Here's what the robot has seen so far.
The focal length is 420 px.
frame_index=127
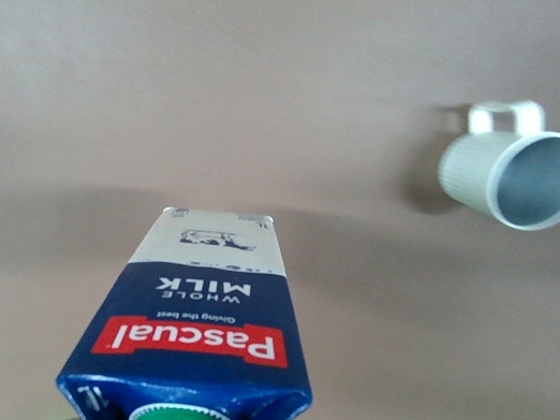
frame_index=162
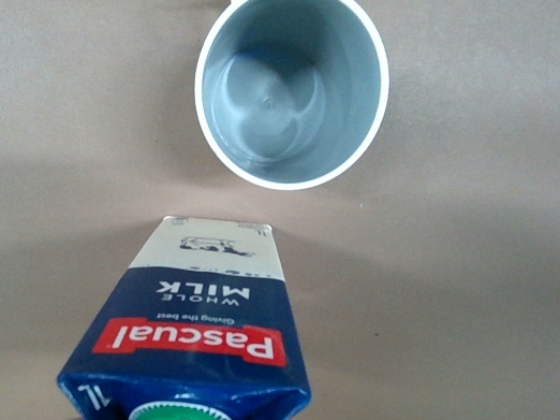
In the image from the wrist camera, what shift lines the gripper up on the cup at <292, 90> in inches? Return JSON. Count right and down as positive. {"right_in": 2.2, "down_in": -6.2}
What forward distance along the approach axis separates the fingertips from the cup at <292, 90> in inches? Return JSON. {"value_in": 4.3}
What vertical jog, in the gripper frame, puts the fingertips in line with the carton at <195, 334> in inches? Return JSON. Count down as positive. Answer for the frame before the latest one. {"down_in": -1.7}
